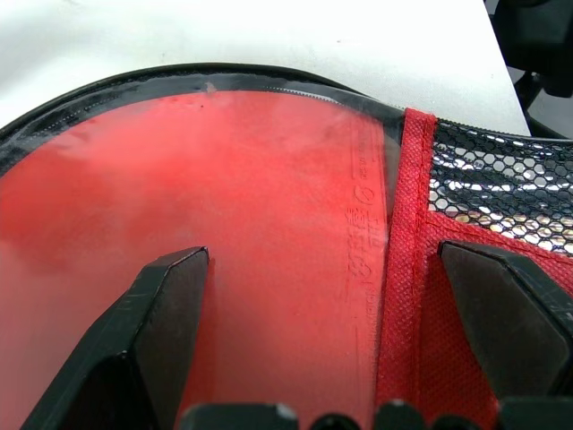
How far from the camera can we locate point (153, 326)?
66 millimetres

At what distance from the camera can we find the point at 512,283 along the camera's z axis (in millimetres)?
72

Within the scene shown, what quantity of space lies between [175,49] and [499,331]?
188 millimetres

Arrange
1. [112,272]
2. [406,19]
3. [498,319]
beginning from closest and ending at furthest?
[498,319]
[112,272]
[406,19]

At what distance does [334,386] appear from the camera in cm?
9.1

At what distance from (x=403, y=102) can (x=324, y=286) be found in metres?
0.107

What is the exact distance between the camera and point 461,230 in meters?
0.111

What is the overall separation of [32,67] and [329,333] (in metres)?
0.188

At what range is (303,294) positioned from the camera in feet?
0.340

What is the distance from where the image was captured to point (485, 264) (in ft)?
0.269

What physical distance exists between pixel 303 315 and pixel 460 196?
6.5 cm

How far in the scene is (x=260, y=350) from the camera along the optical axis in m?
0.096

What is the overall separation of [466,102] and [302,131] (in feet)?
0.287

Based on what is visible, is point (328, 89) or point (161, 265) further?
point (328, 89)

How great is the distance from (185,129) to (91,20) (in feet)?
0.385

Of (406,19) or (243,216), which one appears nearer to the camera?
(243,216)

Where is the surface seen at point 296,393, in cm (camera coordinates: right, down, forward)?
(0.3, 4.6, 9.1)

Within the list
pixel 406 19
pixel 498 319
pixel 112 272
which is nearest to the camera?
pixel 498 319

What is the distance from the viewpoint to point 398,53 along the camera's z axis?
186 millimetres

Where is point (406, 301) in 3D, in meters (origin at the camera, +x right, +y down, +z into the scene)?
(0.034, 0.024, 0.101)

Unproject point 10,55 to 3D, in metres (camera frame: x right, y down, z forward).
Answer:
(-0.139, -0.081, 0.175)

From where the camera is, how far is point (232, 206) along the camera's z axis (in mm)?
120
